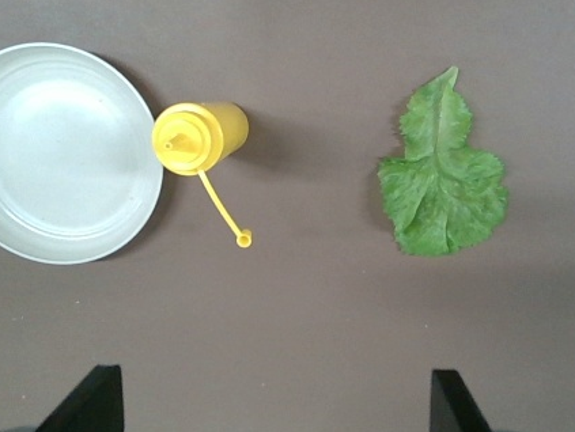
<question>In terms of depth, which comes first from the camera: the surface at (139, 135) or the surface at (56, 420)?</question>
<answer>The surface at (56, 420).</answer>
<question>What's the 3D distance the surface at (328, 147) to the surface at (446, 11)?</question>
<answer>~15.7 centimetres.</answer>
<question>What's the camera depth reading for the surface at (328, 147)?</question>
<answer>~47.8 centimetres.</answer>
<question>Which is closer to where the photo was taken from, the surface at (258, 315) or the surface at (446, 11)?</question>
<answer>The surface at (446, 11).</answer>
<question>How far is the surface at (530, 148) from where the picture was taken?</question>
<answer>~46.4 centimetres.</answer>
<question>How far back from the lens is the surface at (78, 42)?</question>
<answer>~47.3 centimetres.</answer>
